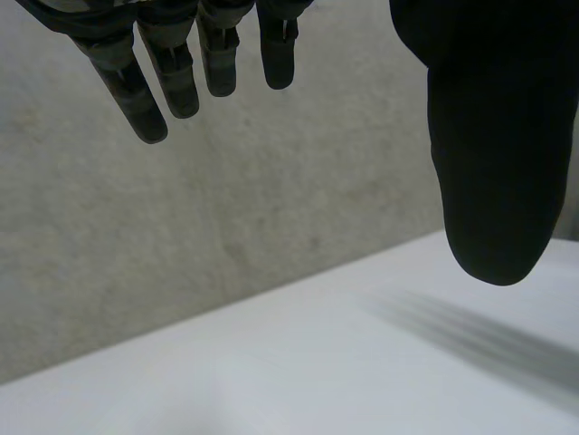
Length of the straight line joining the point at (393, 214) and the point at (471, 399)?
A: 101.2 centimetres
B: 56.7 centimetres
B
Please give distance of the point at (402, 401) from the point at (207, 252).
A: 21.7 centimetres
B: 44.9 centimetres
B
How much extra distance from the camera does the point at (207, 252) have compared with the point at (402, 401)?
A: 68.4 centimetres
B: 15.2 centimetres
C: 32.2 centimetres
C
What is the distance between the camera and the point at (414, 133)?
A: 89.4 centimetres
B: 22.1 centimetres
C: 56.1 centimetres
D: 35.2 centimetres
A
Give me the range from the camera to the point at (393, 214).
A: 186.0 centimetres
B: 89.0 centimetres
B
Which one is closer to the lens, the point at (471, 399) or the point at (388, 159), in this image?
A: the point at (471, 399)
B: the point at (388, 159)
A
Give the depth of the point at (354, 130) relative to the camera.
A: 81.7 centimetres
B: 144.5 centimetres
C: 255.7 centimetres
A
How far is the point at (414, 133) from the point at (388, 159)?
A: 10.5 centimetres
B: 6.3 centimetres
A
